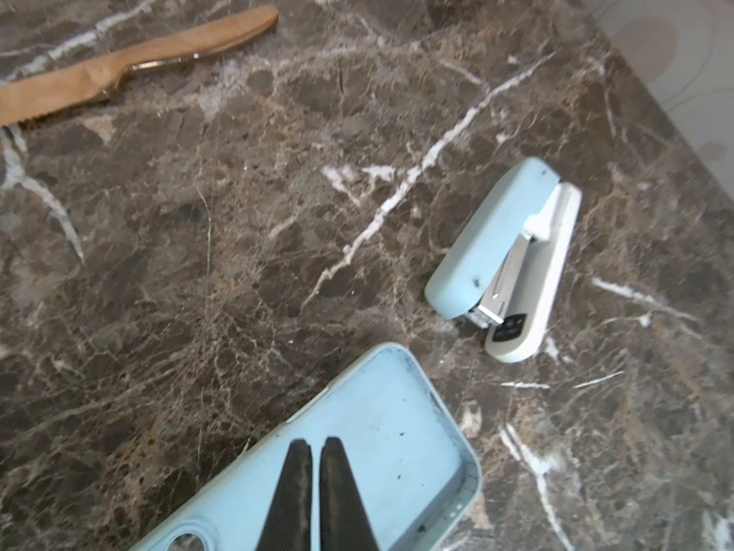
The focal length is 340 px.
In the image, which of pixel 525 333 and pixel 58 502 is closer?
pixel 58 502

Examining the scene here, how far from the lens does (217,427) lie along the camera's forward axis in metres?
0.136

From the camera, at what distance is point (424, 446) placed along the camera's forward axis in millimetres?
167

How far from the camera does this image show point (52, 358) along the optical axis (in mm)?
118

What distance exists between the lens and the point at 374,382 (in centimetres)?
16.4

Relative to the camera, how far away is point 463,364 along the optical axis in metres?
0.188

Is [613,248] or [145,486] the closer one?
[145,486]

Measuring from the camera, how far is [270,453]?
0.457ft

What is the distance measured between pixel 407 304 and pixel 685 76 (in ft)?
1.236

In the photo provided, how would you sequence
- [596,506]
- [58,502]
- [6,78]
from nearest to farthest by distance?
[58,502]
[6,78]
[596,506]

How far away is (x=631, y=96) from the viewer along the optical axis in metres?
0.312

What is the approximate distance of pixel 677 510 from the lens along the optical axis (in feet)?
0.711

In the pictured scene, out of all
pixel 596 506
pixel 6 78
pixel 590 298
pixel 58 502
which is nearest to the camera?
pixel 58 502

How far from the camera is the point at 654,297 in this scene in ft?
0.842

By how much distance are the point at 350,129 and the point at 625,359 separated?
0.207 metres

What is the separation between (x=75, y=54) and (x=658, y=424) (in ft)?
1.202

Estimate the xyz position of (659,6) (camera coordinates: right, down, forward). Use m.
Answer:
(0.264, -0.231, 0.354)

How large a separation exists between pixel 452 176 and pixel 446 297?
0.083 meters

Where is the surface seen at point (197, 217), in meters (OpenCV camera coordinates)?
(-0.080, -0.026, 0.152)

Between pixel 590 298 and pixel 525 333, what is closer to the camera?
pixel 525 333

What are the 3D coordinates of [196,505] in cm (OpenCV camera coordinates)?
(-6.5, 8.2, 12.5)

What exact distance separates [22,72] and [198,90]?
3.10 inches

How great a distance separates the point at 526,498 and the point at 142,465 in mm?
175
